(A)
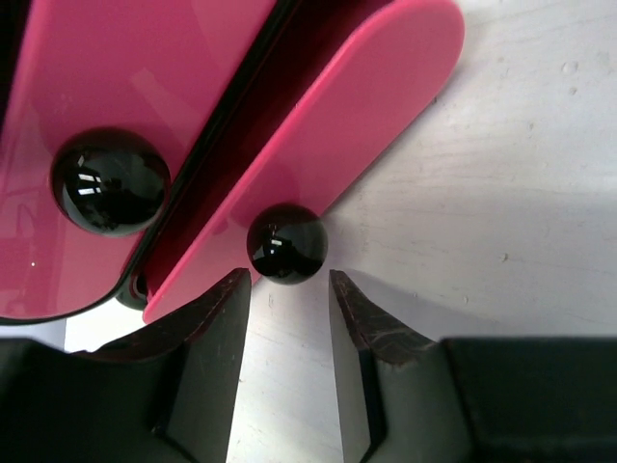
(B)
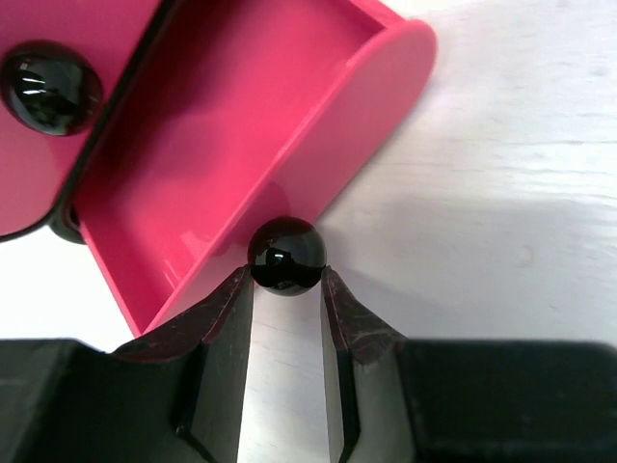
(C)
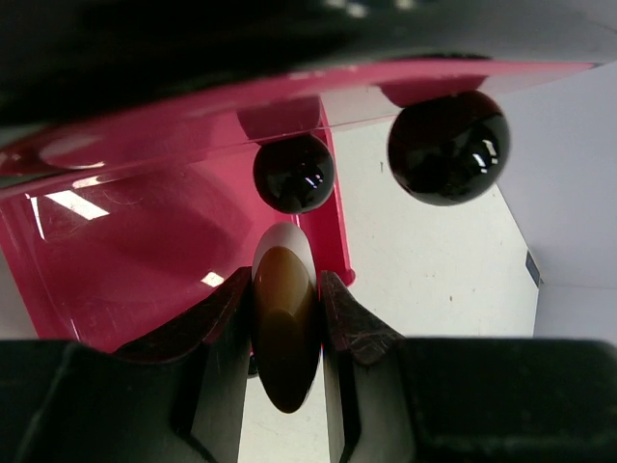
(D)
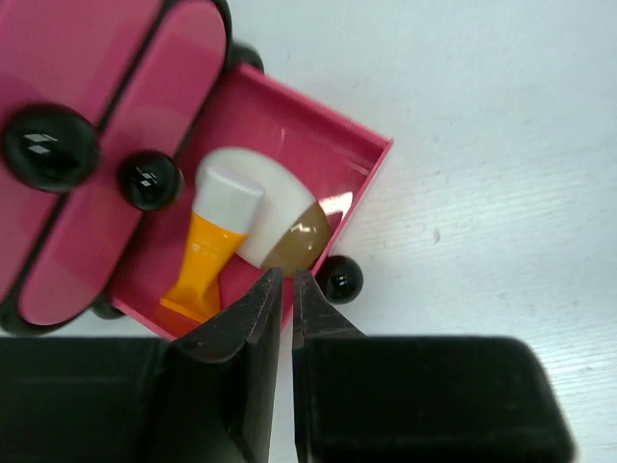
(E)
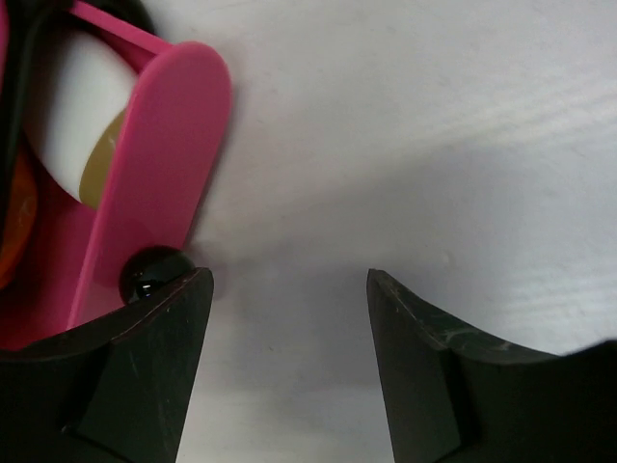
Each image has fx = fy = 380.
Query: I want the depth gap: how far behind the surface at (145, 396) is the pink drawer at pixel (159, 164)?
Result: 4.7 cm
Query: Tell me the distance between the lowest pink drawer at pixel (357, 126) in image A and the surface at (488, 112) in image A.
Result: 4.6 cm
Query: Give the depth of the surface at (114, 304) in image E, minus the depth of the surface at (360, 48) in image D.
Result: -11.1 cm
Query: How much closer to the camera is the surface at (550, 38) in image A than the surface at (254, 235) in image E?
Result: 5.4 cm
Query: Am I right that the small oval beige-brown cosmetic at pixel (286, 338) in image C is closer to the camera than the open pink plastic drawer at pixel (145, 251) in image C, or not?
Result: Yes
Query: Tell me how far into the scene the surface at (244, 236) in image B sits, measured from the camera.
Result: 13.8 cm
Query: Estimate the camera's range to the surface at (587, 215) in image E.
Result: 12.0 cm
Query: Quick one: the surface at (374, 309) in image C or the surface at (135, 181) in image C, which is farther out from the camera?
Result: The surface at (374, 309) in image C
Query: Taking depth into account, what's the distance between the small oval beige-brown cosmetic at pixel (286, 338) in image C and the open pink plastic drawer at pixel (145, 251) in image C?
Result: 11.7 cm
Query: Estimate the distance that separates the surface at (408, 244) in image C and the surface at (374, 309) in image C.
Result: 8.3 cm
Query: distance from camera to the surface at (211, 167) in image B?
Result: 20.4 cm
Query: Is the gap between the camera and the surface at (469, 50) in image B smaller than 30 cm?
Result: Yes
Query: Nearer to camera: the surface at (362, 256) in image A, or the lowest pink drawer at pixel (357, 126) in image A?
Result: The lowest pink drawer at pixel (357, 126) in image A
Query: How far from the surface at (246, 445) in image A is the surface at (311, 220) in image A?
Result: 14.0 cm
